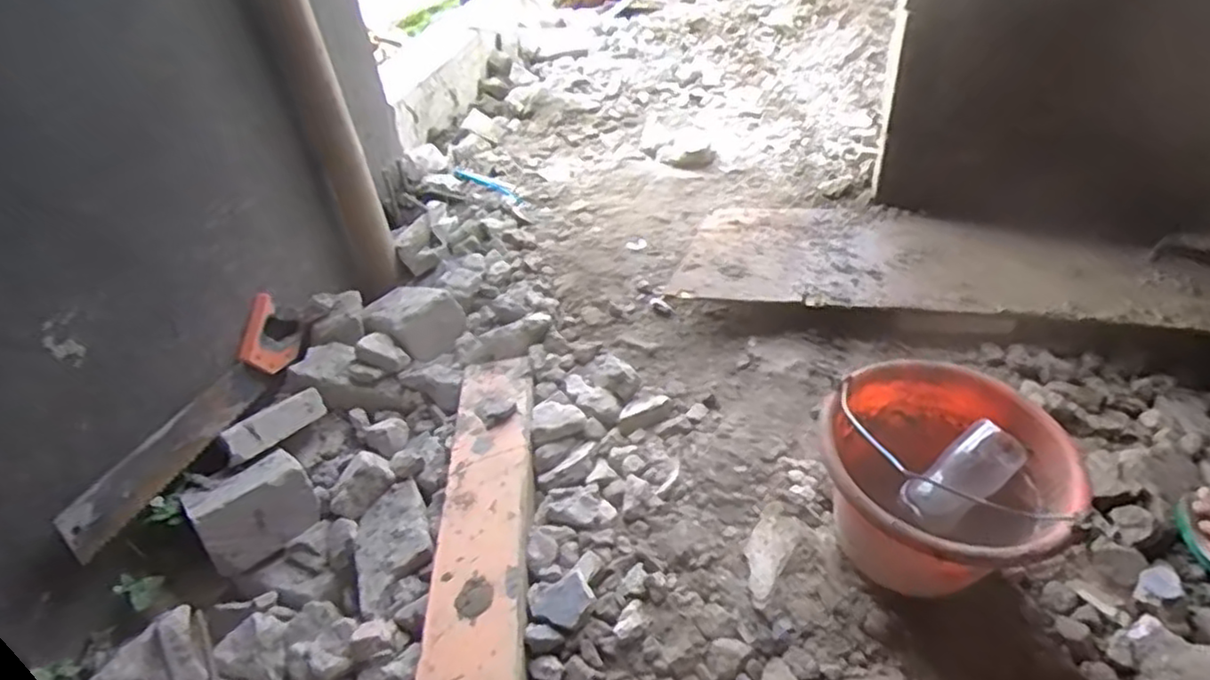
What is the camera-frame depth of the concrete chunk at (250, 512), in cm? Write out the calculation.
Edge pixels: (200, 540), (312, 483)
True size parallel to the image plane ≈ 17.0 cm
Size in the image = √((312 - 200)² + (540 - 483)²) = 126 px
Focal length ≈ 690 px
Depth = focal length · true size / size in the image = 690 · 17.0 / 126 = 93.1 cm
